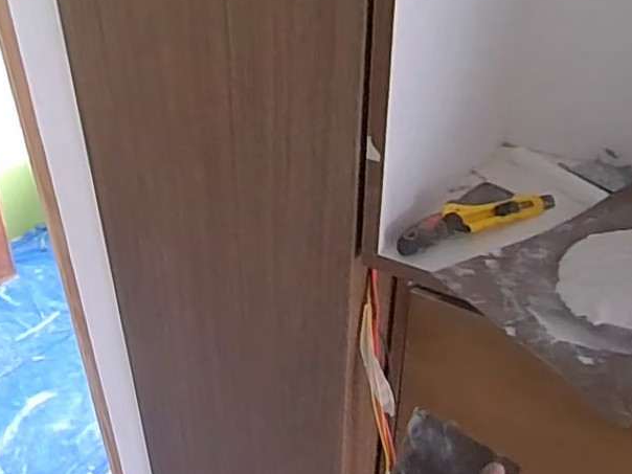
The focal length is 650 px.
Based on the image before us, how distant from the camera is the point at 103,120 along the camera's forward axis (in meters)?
0.912

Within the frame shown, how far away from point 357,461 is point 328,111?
53.0 cm

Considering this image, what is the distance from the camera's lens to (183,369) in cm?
107.1

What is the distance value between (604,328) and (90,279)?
845 mm

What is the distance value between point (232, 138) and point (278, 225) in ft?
0.387

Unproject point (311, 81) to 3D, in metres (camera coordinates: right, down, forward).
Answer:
(-0.006, -0.159, 0.678)

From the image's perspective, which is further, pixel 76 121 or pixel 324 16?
pixel 76 121

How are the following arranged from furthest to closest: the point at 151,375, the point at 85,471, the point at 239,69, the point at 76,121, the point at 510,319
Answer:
the point at 85,471
the point at 151,375
the point at 76,121
the point at 239,69
the point at 510,319

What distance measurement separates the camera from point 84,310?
1.190 meters

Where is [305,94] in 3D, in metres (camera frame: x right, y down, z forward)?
(-0.013, -0.148, 0.690)

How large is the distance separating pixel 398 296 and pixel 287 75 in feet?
1.139

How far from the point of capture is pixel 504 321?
621 mm

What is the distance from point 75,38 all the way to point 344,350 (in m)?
0.550

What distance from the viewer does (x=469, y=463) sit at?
503 millimetres

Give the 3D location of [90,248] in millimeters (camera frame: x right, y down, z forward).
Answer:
(-383, 20, 1074)

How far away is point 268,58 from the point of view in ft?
2.296

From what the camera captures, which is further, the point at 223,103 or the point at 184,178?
the point at 184,178

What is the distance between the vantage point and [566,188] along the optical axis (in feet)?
2.683

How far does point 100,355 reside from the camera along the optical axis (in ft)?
4.035

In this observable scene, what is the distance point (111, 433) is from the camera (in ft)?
4.459

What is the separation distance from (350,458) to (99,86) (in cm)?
63.7

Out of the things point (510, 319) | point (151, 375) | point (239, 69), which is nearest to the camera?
point (510, 319)

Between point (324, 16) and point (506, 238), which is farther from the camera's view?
point (506, 238)
